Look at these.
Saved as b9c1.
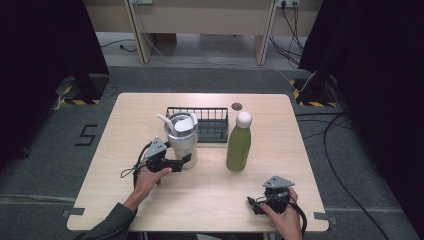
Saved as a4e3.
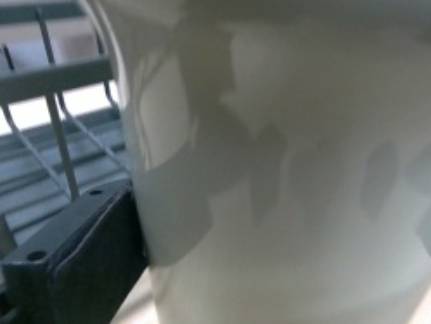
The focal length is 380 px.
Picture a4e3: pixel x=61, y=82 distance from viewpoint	131 mm
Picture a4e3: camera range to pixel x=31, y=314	65 mm
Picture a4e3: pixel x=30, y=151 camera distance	197 mm
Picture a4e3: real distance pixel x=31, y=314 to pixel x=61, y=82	85 mm
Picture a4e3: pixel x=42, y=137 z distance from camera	206 mm
